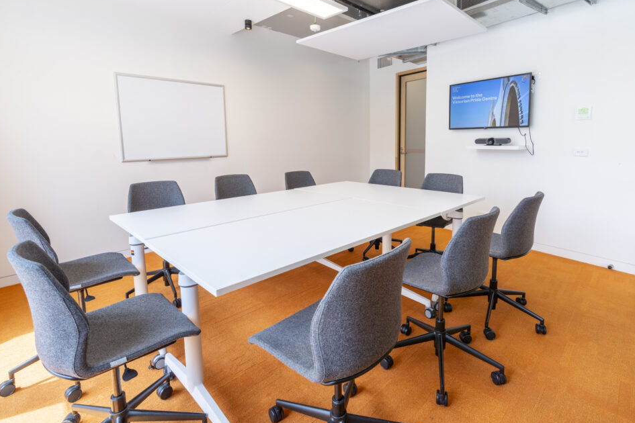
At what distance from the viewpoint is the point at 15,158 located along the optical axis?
3.42 metres

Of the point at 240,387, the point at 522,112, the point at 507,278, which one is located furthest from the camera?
the point at 522,112

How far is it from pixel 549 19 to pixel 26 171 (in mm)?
5678

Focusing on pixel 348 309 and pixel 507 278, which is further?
pixel 507 278

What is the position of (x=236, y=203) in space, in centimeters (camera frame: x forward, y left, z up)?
(313, 73, 8)

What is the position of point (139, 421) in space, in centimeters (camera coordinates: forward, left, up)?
(173, 87, -104)

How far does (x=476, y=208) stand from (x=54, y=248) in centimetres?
510

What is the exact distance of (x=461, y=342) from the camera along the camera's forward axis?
6.91ft

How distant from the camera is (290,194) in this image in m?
3.56

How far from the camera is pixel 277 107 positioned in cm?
533

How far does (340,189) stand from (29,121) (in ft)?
10.4

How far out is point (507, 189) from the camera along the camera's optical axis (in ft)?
14.1

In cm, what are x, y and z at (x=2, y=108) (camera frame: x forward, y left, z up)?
(330, 295, 97)

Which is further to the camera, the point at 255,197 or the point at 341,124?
the point at 341,124

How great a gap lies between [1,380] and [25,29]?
3.12 meters

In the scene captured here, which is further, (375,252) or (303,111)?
(303,111)

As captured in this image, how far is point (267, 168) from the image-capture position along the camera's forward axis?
17.5 ft

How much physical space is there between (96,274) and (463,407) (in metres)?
2.28

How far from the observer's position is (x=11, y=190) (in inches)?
135

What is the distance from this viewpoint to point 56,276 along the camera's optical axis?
1.51 m

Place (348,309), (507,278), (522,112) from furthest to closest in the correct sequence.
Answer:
(522,112)
(507,278)
(348,309)

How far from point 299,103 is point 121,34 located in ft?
8.47

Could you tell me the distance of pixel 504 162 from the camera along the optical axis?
4.29 m
